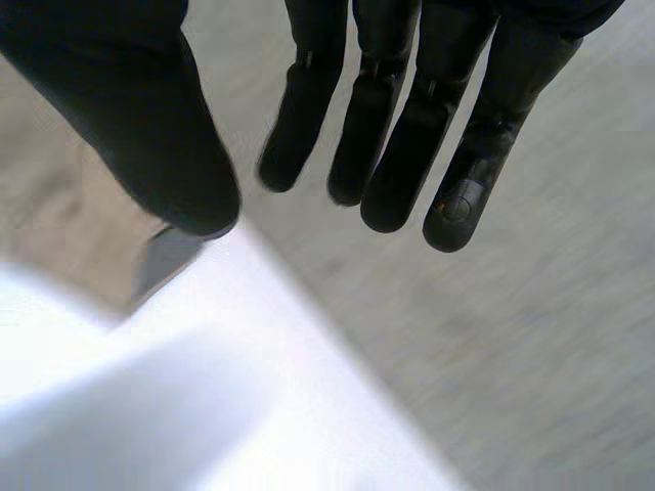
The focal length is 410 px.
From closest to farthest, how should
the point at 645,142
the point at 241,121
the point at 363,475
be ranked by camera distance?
the point at 363,475 → the point at 645,142 → the point at 241,121

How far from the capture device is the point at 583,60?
0.530 metres

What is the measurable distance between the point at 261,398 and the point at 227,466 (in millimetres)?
90

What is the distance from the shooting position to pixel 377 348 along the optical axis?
24.57 inches

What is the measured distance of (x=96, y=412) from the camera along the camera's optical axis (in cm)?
25.9

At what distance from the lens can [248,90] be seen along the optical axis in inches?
26.37

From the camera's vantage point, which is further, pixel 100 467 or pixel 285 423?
pixel 285 423

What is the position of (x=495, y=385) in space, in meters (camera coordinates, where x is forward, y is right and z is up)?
(0.577, 0.247, -0.206)

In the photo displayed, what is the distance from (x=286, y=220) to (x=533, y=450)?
0.497 meters

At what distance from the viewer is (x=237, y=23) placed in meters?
0.670

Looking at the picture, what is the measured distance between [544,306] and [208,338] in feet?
1.475

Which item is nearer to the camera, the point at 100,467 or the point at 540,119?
the point at 100,467

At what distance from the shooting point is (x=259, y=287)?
552 mm

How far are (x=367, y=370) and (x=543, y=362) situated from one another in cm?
25.1

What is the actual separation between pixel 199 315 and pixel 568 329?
484mm

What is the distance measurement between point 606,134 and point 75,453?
652mm

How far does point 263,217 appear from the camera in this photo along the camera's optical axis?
671 mm

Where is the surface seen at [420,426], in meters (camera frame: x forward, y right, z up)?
(0.609, 0.146, -0.279)

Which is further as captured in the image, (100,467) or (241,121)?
(241,121)

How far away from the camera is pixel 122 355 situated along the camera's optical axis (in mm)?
297

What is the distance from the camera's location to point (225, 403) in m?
0.342

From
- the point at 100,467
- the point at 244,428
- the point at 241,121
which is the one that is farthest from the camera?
the point at 241,121

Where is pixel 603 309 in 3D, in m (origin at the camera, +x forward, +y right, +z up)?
(0.534, 0.374, -0.090)
